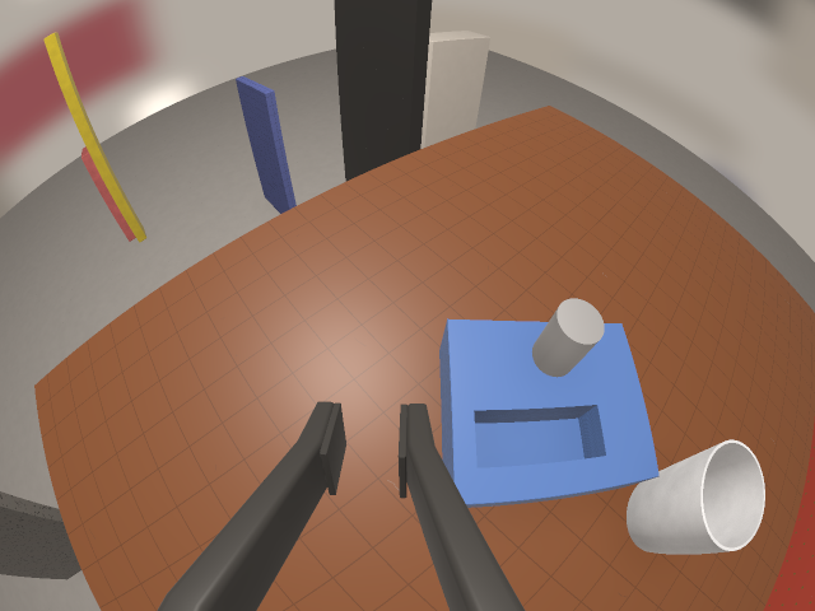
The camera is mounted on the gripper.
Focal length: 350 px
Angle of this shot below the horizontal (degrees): 55 degrees
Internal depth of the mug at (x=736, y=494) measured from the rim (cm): 9.9cm
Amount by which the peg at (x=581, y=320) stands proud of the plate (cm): 5.4cm
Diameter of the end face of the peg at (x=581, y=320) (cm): 3.9cm
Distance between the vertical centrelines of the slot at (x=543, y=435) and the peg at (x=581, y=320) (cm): 6.9cm
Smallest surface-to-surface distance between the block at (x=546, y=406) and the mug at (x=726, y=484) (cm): 0.9cm
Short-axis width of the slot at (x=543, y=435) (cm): 4.3cm
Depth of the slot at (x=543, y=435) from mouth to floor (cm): 3.5cm
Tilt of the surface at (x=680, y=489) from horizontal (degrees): 89 degrees
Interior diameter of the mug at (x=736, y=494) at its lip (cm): 8.3cm
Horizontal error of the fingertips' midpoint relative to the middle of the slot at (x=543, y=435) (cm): 12.0cm
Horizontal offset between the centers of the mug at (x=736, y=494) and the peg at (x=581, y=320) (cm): 19.2cm
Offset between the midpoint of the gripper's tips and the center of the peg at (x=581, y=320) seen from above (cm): 16.4cm
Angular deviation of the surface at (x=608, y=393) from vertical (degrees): 90 degrees
